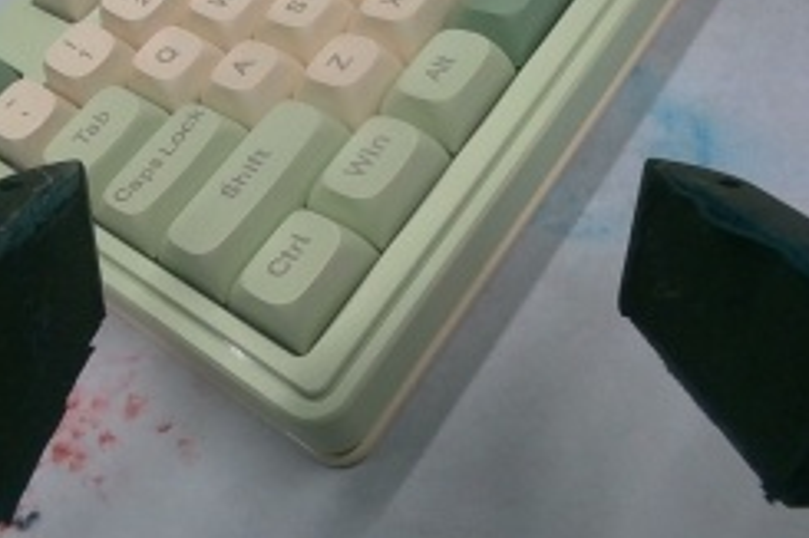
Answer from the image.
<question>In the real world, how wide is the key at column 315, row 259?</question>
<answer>1.7 cm</answer>
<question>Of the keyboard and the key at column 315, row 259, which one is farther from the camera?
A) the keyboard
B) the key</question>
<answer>A</answer>
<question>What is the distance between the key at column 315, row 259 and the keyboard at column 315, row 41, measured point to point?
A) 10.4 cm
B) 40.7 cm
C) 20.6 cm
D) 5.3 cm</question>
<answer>D</answer>
